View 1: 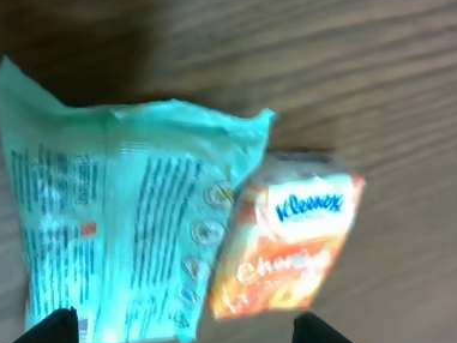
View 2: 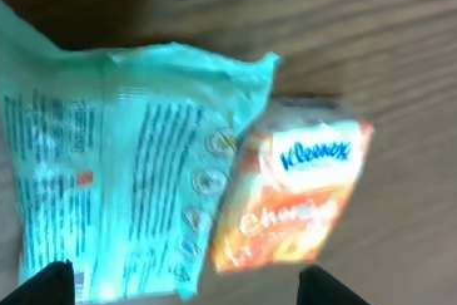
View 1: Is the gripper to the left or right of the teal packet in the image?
right
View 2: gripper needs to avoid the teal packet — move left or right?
right
